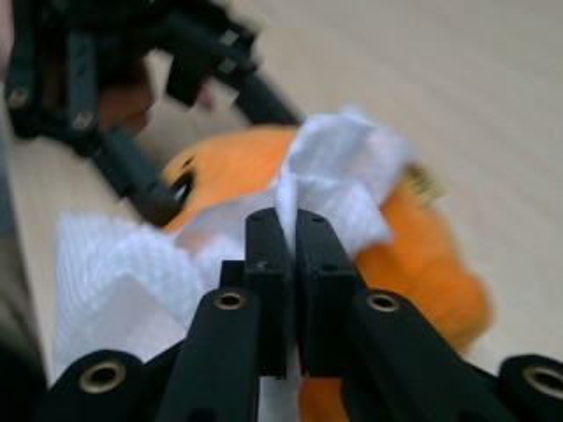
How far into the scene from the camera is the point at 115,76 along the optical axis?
187 millimetres

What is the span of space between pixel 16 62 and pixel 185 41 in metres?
0.072

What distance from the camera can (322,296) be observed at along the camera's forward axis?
2.86 inches

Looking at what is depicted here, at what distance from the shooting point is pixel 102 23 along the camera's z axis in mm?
160

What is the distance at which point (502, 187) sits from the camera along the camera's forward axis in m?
0.251

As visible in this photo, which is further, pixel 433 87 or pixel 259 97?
pixel 433 87

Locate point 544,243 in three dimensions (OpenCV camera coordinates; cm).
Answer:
(14.5, 1.8, 22.6)

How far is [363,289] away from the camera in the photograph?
0.253 ft

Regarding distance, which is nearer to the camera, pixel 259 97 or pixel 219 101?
pixel 259 97

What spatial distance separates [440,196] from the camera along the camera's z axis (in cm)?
24.3

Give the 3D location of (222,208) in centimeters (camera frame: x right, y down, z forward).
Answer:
(-1.8, -0.1, 11.3)

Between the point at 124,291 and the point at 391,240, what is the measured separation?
0.077 metres

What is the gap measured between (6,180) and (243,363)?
1.392m

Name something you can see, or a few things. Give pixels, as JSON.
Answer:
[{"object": "crinkled white wipe", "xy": [331, 176]}]

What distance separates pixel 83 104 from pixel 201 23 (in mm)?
77

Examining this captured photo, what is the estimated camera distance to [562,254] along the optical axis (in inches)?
8.72

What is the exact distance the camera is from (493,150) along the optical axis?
0.272m

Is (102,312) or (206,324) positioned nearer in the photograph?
(206,324)
